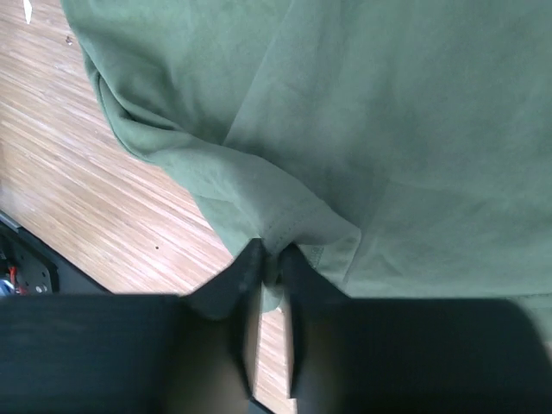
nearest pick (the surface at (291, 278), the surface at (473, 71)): the surface at (291, 278)
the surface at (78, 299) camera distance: 3.5 cm
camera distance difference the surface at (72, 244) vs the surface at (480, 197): 18.9 cm
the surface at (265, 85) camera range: 16.1 cm
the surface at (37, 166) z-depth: 30.7 cm
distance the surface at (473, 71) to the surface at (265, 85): 8.7 cm
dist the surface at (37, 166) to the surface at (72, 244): 7.9 cm
